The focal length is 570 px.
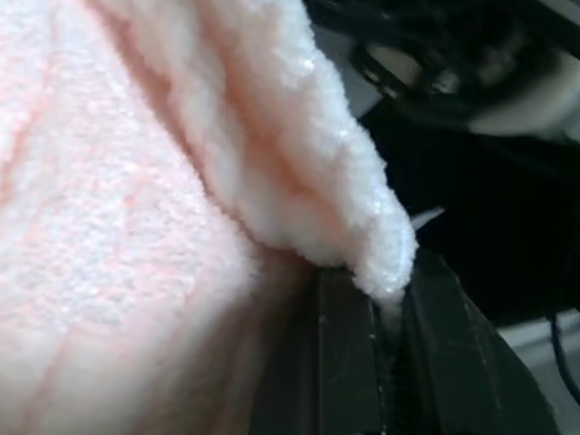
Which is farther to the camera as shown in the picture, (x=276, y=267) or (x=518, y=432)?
(x=276, y=267)

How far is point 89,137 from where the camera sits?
74 mm

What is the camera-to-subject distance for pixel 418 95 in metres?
0.143

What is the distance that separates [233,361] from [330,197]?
0.099 feet

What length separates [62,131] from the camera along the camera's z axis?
0.072m

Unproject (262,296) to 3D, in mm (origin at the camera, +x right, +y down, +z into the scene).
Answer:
(-4, 12, 85)

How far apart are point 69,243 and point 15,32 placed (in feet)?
0.086

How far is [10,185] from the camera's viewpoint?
0.227 ft

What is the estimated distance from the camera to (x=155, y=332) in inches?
3.15

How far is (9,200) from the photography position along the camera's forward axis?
69mm

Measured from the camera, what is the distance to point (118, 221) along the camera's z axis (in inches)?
2.98

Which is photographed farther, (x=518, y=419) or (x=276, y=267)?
(x=276, y=267)

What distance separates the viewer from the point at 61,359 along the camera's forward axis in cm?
7.4

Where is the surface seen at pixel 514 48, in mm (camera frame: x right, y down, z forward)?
(54, -41, 132)

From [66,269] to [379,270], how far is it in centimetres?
4.0

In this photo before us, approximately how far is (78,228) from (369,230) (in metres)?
0.037

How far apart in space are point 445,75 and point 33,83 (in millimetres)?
100

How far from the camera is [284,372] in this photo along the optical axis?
68mm

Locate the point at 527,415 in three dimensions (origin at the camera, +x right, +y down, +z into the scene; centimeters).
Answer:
(2.7, 2.2, 6.2)
